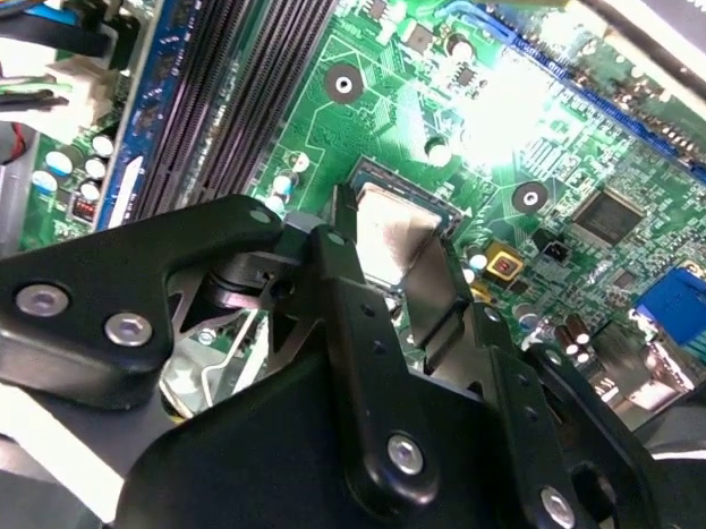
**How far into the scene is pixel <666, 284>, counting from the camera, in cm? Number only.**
16.9

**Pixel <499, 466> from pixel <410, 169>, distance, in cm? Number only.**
10.1

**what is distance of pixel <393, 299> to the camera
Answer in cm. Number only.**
17.9

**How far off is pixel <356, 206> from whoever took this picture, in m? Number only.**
0.139

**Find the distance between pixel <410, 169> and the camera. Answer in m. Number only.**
0.152

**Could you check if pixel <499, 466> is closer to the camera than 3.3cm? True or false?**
False.

